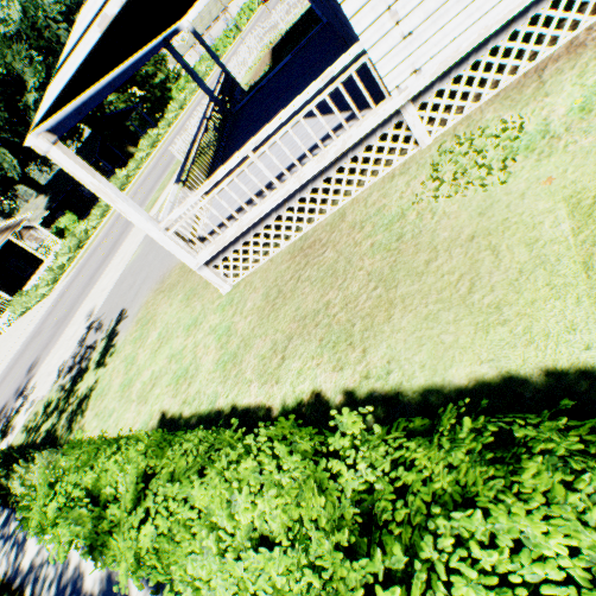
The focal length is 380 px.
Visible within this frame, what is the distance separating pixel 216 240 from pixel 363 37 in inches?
170

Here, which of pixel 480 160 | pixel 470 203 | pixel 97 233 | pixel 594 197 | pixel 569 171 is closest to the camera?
pixel 594 197

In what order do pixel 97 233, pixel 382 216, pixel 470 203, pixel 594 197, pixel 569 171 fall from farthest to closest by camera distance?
1. pixel 97 233
2. pixel 382 216
3. pixel 470 203
4. pixel 569 171
5. pixel 594 197

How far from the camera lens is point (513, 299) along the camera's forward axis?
3.98m

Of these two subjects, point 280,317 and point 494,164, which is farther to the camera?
point 280,317

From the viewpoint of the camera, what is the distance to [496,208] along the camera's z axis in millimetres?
4891

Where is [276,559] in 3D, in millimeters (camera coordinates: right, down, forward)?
(-118, 1418, 1989)

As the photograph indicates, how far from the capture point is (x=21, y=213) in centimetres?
5110

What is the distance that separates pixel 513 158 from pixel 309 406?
428 centimetres

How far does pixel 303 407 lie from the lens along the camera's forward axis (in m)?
5.02

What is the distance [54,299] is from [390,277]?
1089 inches

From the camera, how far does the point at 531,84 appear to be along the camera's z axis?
5924mm

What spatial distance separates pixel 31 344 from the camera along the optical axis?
865 inches

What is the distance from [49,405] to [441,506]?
1454cm

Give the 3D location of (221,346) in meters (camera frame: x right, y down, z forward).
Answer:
(-1.50, 0.96, 7.45)

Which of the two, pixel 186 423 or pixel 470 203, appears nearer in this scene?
pixel 470 203

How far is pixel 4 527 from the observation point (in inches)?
354

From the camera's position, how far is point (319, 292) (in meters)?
6.34

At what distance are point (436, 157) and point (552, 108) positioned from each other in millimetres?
1654

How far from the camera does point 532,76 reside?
603 cm

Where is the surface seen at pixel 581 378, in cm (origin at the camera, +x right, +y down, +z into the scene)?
(238, 68, 315)

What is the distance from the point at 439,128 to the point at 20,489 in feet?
38.9

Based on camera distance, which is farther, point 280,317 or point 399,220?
point 280,317
